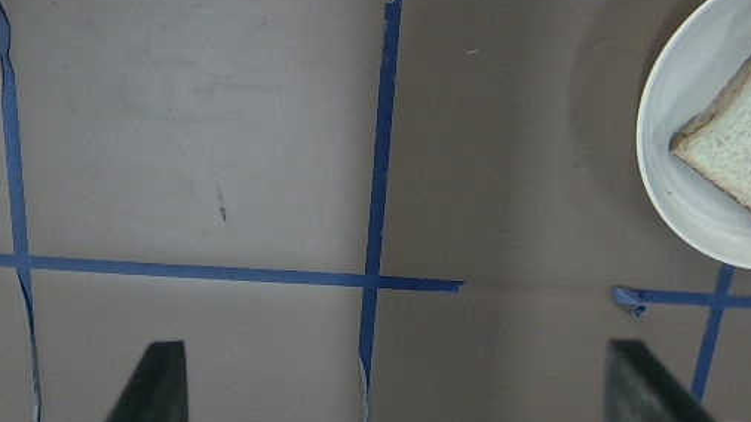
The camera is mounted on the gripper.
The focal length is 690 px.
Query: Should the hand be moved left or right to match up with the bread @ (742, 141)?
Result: Right.
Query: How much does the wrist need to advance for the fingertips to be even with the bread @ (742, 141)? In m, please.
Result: 0.264 m.
